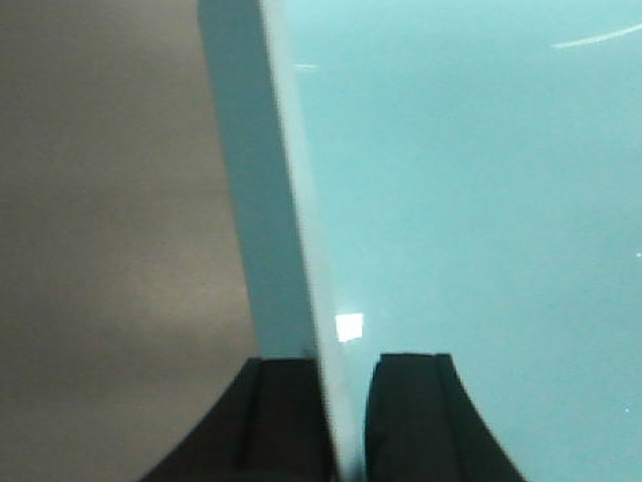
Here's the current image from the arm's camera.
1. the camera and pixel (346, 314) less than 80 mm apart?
no
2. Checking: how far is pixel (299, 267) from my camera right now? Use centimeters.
11.6
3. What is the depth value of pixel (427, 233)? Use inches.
7.9
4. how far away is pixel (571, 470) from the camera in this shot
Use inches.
7.6
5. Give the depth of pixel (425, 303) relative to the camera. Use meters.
0.193
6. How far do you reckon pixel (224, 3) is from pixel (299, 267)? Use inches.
3.3
